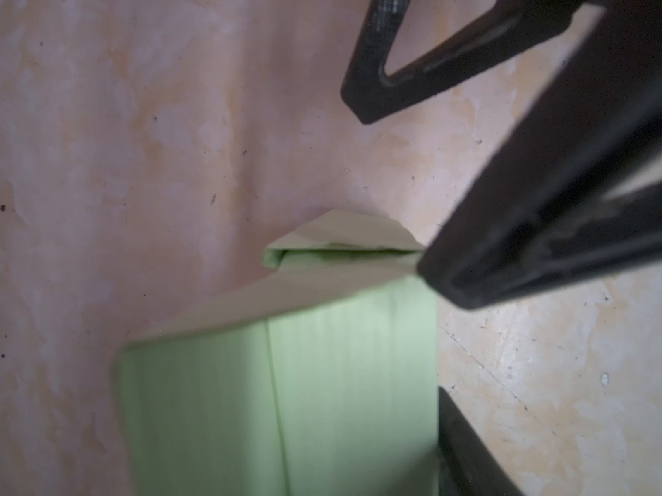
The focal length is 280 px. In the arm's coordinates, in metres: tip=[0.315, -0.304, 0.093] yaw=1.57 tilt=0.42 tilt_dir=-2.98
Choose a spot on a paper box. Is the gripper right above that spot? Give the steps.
Paper box: at (280, 401)
Where the gripper would land: (371, 322)
Error right in the image ≈ -0.012 m
Error up in the image ≈ 0.025 m, after correcting for the viewing angle (in raw pixels, the point is below the landing spot)
Image right, in the arm's axes = (cos(yaw), sin(yaw)) = (cos(1.57), sin(1.57)) = (0.001, 1.000)
Image up, in the arm's axes = (-sin(yaw), cos(yaw)) = (-1.000, 0.001)
Move = error right × image right + error up × image up = -0.012 × (0.001, 1.000) + 0.025 × (-1.000, 0.001) = (-0.025, -0.012) m
Target = tip + move = (0.315, -0.304) + (-0.025, -0.012) = (0.290, -0.316) m
Distance to move = √((-0.025)² + (-0.012)²) = 0.028 m
Lined up (within 0.02 m)? 0.028 ≥ 0.02, so no
